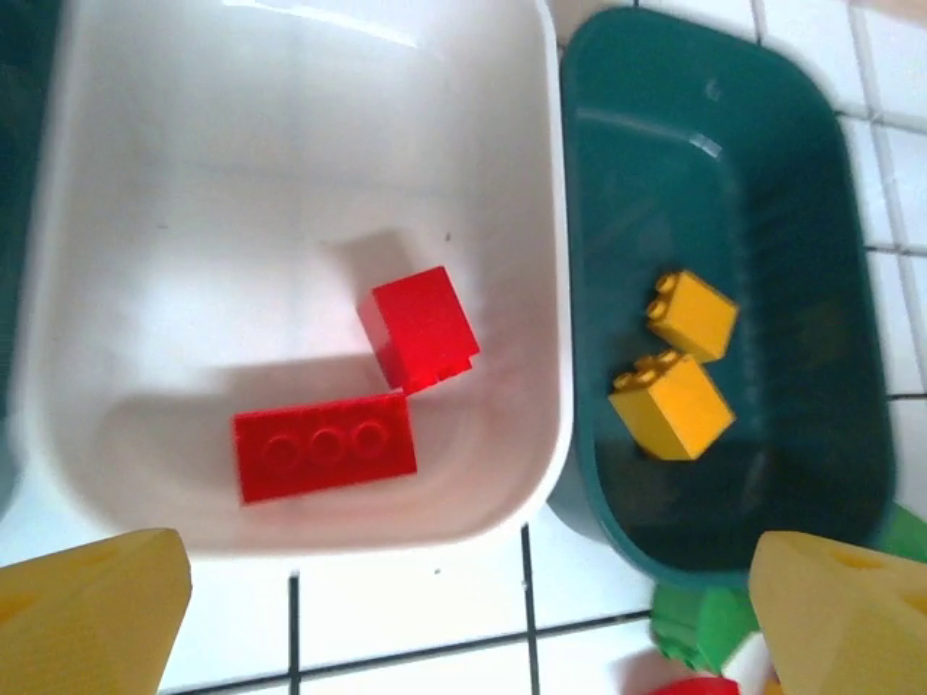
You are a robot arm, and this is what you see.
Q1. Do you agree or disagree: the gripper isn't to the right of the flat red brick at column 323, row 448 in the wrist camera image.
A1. disagree

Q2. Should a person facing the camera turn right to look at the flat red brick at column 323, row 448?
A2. yes

